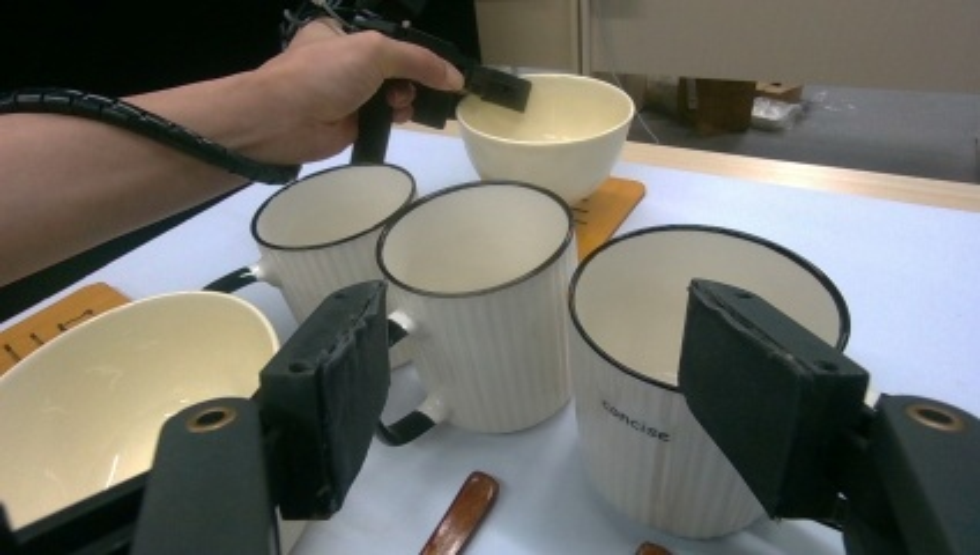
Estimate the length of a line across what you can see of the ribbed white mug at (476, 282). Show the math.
Real span ≈ 12.1 cm
Opposite edges: (475, 184), (478, 431)
Span in pixels = √((478 - 475)² + (431 - 184)²) = 247 px
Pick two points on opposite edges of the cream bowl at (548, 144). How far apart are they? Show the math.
Real span ≈ 12.3 cm
Opposite edges: (458, 105), (620, 151)
Span in pixels = √((620 - 458)² + (151 - 105)²) = 168 px
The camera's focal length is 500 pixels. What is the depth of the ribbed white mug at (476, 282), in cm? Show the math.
Depth = focal length · real span / span in pixels = 500 · 12.1 / 247 = 24.5 cm
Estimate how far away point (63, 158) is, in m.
0.222
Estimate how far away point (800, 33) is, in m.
1.330
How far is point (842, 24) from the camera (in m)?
1.266
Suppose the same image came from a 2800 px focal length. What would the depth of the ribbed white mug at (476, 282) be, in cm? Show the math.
Depth = focal length · real span / span in pixels = 2800 · 12.1 / 247 = 137.2 cm
